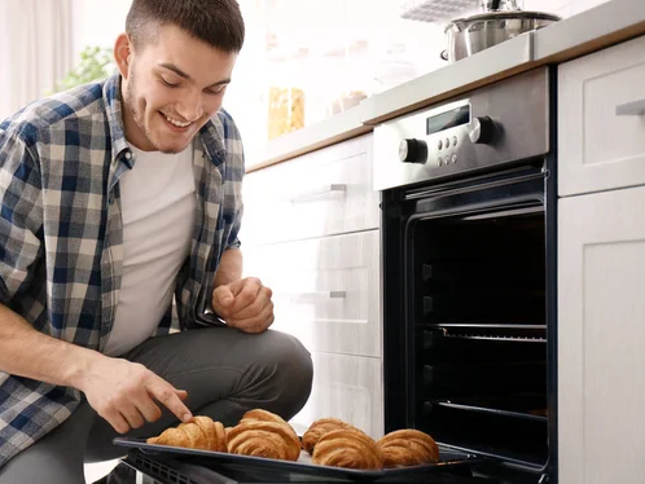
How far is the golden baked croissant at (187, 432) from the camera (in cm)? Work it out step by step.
Opposite edges: (146, 440), (227, 449)
Physical span ≈ 11.8 cm
Span in the image = √((227 - 146)² + (449 - 440)²) = 81 px
Focal length ≈ 930 px
Distance from the camera = focal length · physical span / span in the image = 930 · 11.8 / 81 = 135.5 cm
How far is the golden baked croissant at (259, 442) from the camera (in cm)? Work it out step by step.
Opposite edges: (227, 435), (300, 442)
Physical span ≈ 10.6 cm
Span in the image = √((300 - 227)² + (442 - 435)²) = 73 px
Distance from the camera = focal length · physical span / span in the image = 930 · 10.6 / 73 = 135.0 cm
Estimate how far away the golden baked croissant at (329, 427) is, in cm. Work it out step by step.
Opposite edges: (302, 448), (354, 426)
Physical span ≈ 8.9 cm
Span in the image = √((354 - 302)² + (448 - 426)²) = 56 px
Distance from the camera = focal length · physical span / span in the image = 930 · 8.9 / 56 = 147.8 cm
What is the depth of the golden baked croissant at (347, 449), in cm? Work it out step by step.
Opposite edges: (312, 449), (381, 455)
Physical span ≈ 9.5 cm
Span in the image = √((381 - 312)² + (455 - 449)²) = 69 px
Distance from the camera = focal length · physical span / span in the image = 930 · 9.5 / 69 = 128.0 cm
